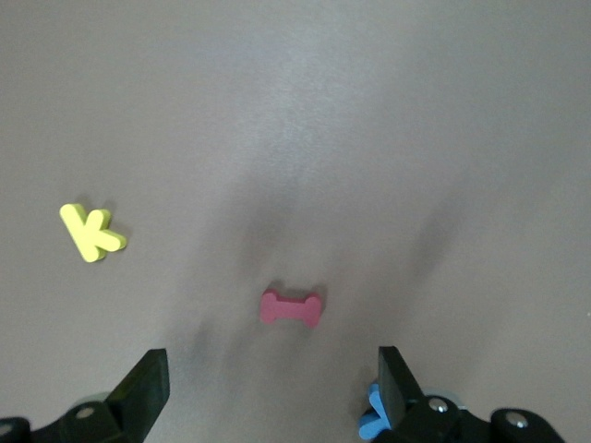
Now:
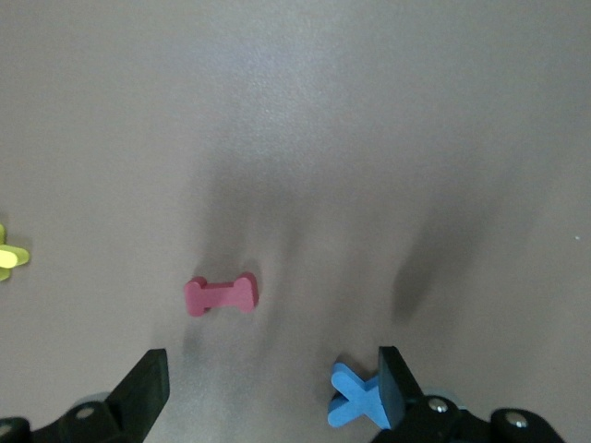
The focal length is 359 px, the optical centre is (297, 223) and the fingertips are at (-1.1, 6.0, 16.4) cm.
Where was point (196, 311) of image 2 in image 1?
[267, 318]
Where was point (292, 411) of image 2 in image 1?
[326, 419]
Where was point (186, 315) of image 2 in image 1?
[258, 320]
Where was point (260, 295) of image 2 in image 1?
[323, 313]
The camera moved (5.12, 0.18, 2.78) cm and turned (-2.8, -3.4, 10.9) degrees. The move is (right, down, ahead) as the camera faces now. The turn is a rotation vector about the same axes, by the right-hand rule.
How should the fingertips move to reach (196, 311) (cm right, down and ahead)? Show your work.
Match in image 1: (267, 318)
Lens distortion: small
Corrected for the turn = (267, 318) rotated by (2.8, 3.4, -10.9) degrees = (305, 301)
Parallax in x = 305 − 196 = 109 px
Pixels from centre = 305 − 297 = 8 px
Depth = (focal length × move right − pixels from centre × move ahead) / parallax = (359 × 5.12 − 8 × 2.78) / 109 = (1838.08 − 22.24) / 109 = 1815.84 / 109 = 16.7 cm
Right of the camera = (x − centre x) × depth / focal length = (196 − 297) × 16.7 / 359 = -4.7 cm
Down from the camera = (y − centre y) × depth / focal length = (311 − 223) × 16.7 / 359 = 4.1 cm
From the fingertips = (right, down, depth) − fingertips = (-4.7, 4.1, 16.7) − (-1.1, 6.0, 16.4) = (-3.6, -1.9, 0.3) cm
Is that point where the fingertips would close? no
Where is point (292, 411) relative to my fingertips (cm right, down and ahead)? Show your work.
Match in image 1: (326, 419)
Lens distortion: small
Corrected for the turn = (326, 419) rotated by (2.8, 3.4, -10.9) degrees = (381, 388)
Parallax in x = 381 − 292 = 89 px
Pixels from centre = 381 − 297 = 84 px
Depth = (focal length × move right − pixels from centre × move ahead) / parallax = (359 × 5.12 − 84 × 2.78) / 89 = (1838.08 − 233.52) / 89 = 1604.56 / 89 = 18.0 cm
Right of the camera = (x − centre x) × depth / focal length = (292 − 297) × 18.0 / 359 = -0.3 cm
Down from the camera = (y − centre y) × depth / focal length = (411 − 223) × 18.0 / 359 = 9.4 cm
From the fingertips = (right, down, depth) − fingertips = (-0.3, 9.4, 18.0) − (-1.1, 6.0, 16.4) = (0.8, 3.4, 1.6) cm
Is that point where the fingertips would close? no
